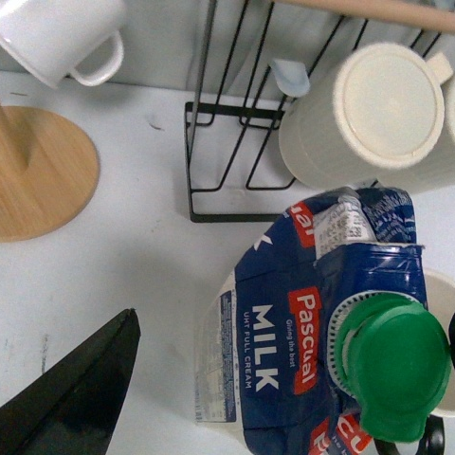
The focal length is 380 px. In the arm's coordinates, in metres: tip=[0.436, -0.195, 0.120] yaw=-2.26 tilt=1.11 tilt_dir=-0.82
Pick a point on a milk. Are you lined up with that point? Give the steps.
Milk: pixel (271, 360)
Spot straight below the gripper: (225, 369)
Error right in the picture ≈ 0.011 m
Error up in the picture ≈ -0.002 m
Picture right, in the arm's axes = (cos(yaw), sin(yaw)) = (cos(-2.26), sin(-2.26)) = (-0.636, -0.772)
Picture up, in the arm's axes = (-sin(yaw), cos(yaw)) = (0.772, -0.636)
Move = error right × picture right + error up × picture up = 0.011 × (-0.636, -0.772) + (-0.002) × (0.772, -0.636) = (-0.009, -0.007) m
New position = tip + move = (0.436, -0.195) + (-0.009, -0.007) = (0.427, -0.202) m
Distance to move = √((-0.009)² + (-0.007)²) = 0.011 m
Lined up (within 0.02 m)? 0.011 < 0.02, so yes
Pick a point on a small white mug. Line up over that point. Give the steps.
Small white mug: pixel (48, 32)
Spot straight below the gripper: (225, 369)
Error right in the picture ≈ -0.110 m
Error up in the picture ≈ 0.158 m
Picture right, in the arm's axes = (cos(yaw), sin(yaw)) = (cos(-2.26), sin(-2.26)) = (-0.636, -0.772)
Picture up, in the arm's axes = (-sin(yaw), cos(yaw)) = (0.772, -0.636)
Move = error right × picture right + error up × picture up = -0.110 × (-0.636, -0.772) + 0.158 × (0.772, -0.636) = (0.192, -0.016) m
New position = tip + move = (0.436, -0.195) + (0.192, -0.016) = (0.628, -0.211) m
Distance to move = √(0.192² + (-0.016)²) = 0.193 m
Lined up before moving (within 0.02 m)? 0.193 ≥ 0.02, so no
